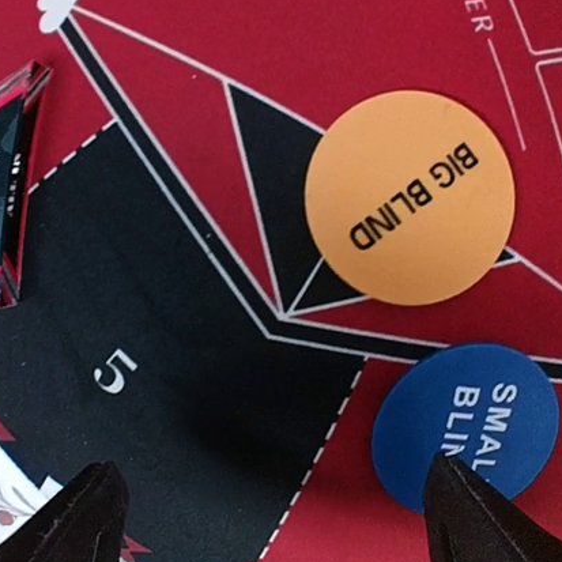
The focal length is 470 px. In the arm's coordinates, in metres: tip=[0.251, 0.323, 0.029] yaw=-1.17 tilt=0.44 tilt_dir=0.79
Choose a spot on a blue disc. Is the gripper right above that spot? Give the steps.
Blue disc: at (476, 403)
Where the gripper would land: (285, 451)
Error right in the picture ≈ 0.047 m
Error up in the picture ≈ 0.015 m
Picture right, in the arm's axes = (cos(yaw), sin(yaw)) = (cos(-1.17), sin(-1.17)) = (0.390, -0.921)
Picture up, in the arm's axes = (-sin(yaw), cos(yaw)) = (0.921, 0.390)
Move = error right × picture right + error up × picture up = 0.047 × (0.390, -0.921) + 0.015 × (0.921, 0.390) = (0.032, -0.037) m
Goal = tip + move = (0.251, 0.323) + (0.032, -0.037) = (0.283, 0.286) m
Length of the move = √(0.032² + (-0.037)²) = 0.049 m
Lined up (within 0.02 m)? 0.049 ≥ 0.02, so no
